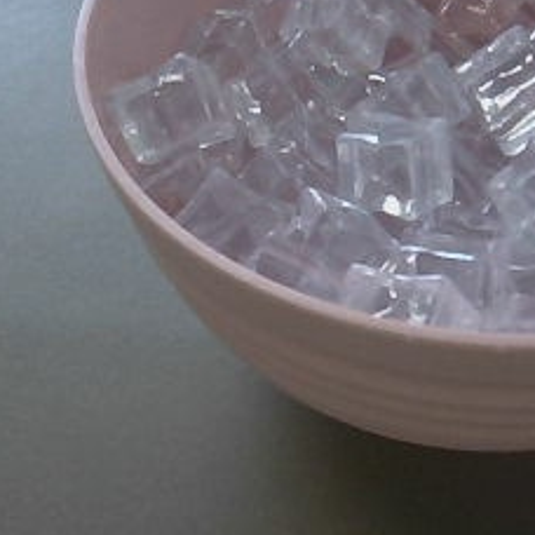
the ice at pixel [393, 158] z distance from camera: 0.29 m.
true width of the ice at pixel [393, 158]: 0.03 m.
